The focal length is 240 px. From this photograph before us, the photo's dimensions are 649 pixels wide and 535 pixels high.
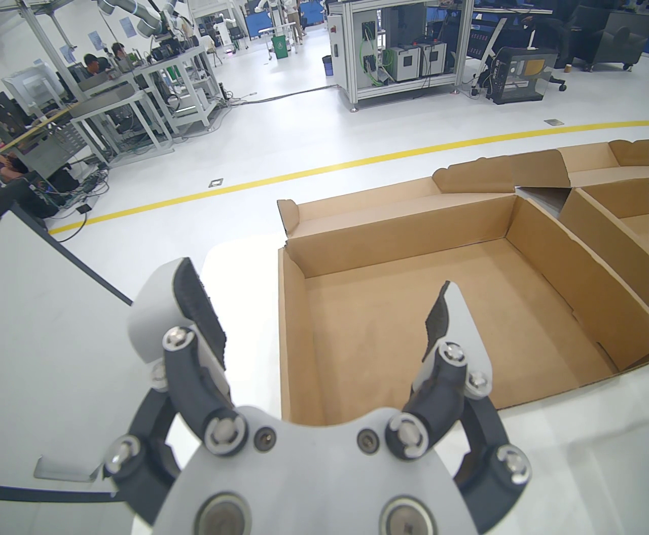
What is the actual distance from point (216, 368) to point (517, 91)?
3.581 metres

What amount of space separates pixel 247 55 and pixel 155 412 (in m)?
7.511

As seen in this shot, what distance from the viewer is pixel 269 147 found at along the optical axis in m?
2.562

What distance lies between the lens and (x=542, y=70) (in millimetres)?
2175

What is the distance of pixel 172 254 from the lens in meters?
1.681

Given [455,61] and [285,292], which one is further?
[455,61]

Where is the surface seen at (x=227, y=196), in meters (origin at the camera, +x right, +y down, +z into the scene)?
(-0.759, -0.636, 2.056)

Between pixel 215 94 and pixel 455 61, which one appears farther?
pixel 215 94

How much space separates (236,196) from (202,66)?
3147 millimetres

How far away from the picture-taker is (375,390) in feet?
0.798

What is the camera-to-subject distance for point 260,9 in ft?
16.195

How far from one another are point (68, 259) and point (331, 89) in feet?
13.341

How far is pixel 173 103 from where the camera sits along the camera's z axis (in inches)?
122.66

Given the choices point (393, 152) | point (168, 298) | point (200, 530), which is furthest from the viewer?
point (393, 152)

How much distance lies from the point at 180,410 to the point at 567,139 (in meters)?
2.863

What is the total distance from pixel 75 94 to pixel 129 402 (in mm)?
4483

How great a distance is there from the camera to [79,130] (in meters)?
2.811

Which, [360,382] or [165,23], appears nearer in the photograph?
[360,382]

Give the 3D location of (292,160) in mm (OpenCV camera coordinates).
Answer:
(-220, -1034, 2256)

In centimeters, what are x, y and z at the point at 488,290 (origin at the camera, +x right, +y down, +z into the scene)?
(21.1, 2.4, 29.1)

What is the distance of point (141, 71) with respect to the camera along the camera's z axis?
2.737 m

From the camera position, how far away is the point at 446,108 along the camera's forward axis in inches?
96.69

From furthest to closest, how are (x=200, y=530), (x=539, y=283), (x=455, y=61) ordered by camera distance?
(x=455, y=61) → (x=539, y=283) → (x=200, y=530)
